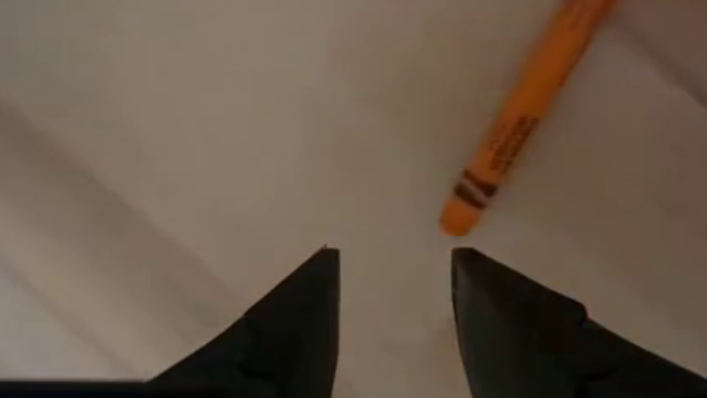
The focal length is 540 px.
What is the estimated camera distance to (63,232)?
0.542 ft

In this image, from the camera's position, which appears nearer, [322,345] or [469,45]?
[322,345]

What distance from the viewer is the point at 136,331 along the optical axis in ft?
0.55

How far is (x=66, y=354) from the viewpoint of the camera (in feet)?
0.59

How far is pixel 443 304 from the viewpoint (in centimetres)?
13.9

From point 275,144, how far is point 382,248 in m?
0.04

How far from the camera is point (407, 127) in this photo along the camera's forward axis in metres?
0.13

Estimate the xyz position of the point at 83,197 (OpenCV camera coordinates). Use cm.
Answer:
(-8.1, -0.1, 16.0)

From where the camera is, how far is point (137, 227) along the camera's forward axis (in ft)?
0.52

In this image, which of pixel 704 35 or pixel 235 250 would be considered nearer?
pixel 704 35

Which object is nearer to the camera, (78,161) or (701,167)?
(701,167)

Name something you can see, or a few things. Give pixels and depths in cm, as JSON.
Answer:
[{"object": "wooden table", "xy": [25, 94], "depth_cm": 15.5}, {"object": "orange crayon", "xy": [557, 53], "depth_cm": 11.3}]

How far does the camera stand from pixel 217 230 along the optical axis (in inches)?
5.94

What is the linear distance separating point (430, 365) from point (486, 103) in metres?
0.07

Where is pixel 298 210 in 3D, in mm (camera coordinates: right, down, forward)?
(-15, 3, 143)

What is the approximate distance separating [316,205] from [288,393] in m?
0.09

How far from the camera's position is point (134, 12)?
0.14 metres

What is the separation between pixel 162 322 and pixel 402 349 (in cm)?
7.4
